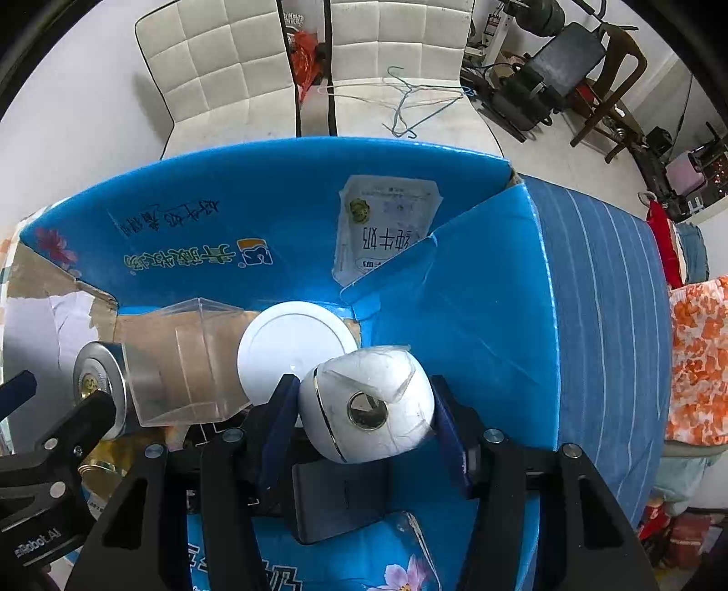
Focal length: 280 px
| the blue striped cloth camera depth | 19.6 centimeters |
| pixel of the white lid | (296, 350) |
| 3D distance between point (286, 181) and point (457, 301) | 8.6 centimeters |
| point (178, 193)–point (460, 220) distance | 12.5 centimeters |
